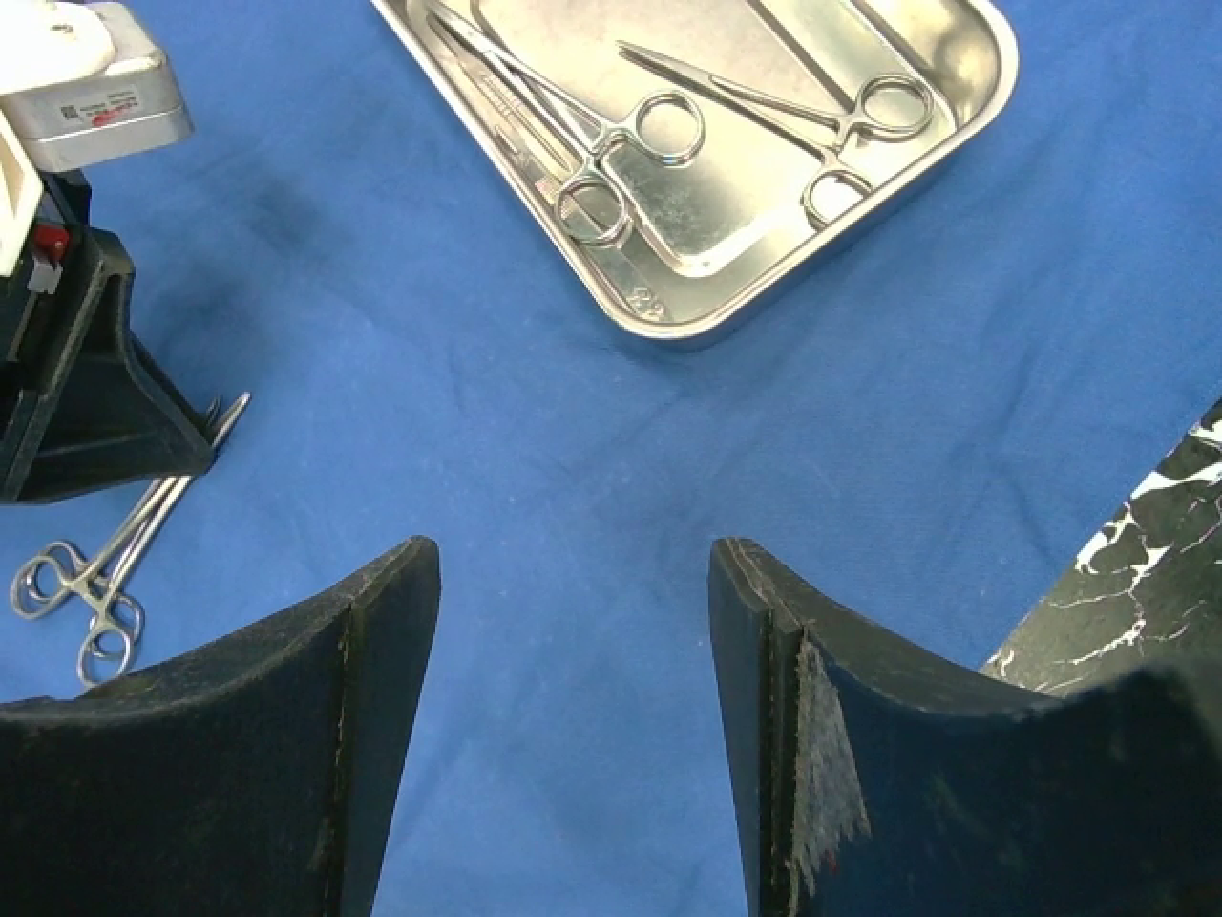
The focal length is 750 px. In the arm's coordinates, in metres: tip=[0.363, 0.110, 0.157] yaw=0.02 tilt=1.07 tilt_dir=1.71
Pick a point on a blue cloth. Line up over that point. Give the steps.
Blue cloth: at (930, 421)
Going straight down, the gripper lands at: (661, 572)
Offset right in the image: about 0.098 m
Offset up in the image: about 0.052 m
Image right, in the arm's axes = (cos(yaw), sin(yaw)) = (cos(0.02), sin(0.02)) = (1.000, 0.020)
Image up, in the arm's axes = (-sin(yaw), cos(yaw)) = (-0.020, 1.000)
Move = offset right * image right + offset up * image up = 0.098 * (1.000, 0.020) + 0.052 * (-0.020, 1.000) = (0.097, 0.054) m
Goal = tip + move = (0.363, 0.110) + (0.097, 0.054) = (0.460, 0.164) m
Distance to move = sqrt(0.097^2 + 0.054^2) = 0.111 m
Lined up to begin with (within 0.02 m)? 0.111 >= 0.02, so no
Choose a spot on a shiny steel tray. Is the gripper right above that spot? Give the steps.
Shiny steel tray: at (718, 224)
Going straight down, the gripper lands at: (661, 572)
Offset right in the image: about 0.026 m
Offset up in the image: about 0.136 m
Image right, in the arm's axes = (cos(yaw), sin(yaw)) = (cos(0.02), sin(0.02)) = (1.000, 0.020)
Image up, in the arm's axes = (-sin(yaw), cos(yaw)) = (-0.020, 1.000)
Move = offset right * image right + offset up * image up = 0.026 * (1.000, 0.020) + 0.136 * (-0.020, 1.000) = (0.023, 0.137) m
Goal = tip + move = (0.363, 0.110) + (0.023, 0.137) = (0.386, 0.247) m
Distance to move = sqrt(0.023^2 + 0.137^2) = 0.139 m
Lined up (within 0.02 m)? 0.139 >= 0.02, so no
